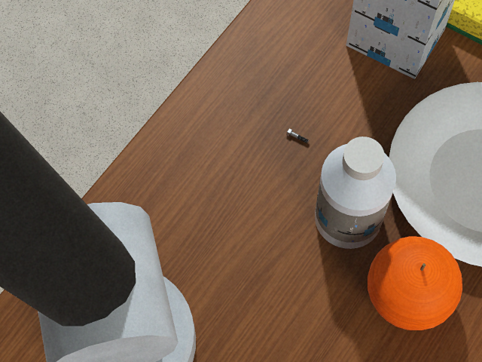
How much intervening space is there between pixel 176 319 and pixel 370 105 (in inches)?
10.67

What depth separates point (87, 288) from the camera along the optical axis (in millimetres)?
511

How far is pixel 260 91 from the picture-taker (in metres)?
0.828

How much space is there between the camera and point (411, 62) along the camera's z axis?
81.1 cm

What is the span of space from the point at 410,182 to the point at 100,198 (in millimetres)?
270

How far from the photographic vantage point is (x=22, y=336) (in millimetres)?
735

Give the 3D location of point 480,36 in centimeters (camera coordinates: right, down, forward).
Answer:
(22.3, -13.4, 83.5)

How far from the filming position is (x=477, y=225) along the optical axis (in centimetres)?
76.6

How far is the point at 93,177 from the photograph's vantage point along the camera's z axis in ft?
5.073

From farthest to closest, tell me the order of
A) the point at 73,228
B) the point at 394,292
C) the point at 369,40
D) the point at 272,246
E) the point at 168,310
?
the point at 369,40 > the point at 272,246 > the point at 394,292 > the point at 168,310 > the point at 73,228

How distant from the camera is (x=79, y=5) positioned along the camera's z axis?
1.695m

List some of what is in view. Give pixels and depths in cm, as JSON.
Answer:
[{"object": "bottle", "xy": [354, 193], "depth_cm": 67.9}]

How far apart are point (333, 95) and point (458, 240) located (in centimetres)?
17.7

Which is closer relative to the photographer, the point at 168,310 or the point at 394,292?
the point at 168,310

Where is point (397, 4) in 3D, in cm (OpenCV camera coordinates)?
(13.1, -14.8, 75.3)

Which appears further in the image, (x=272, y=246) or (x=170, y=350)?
(x=272, y=246)

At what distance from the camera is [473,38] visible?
0.844 metres

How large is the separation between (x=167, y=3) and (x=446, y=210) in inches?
40.90
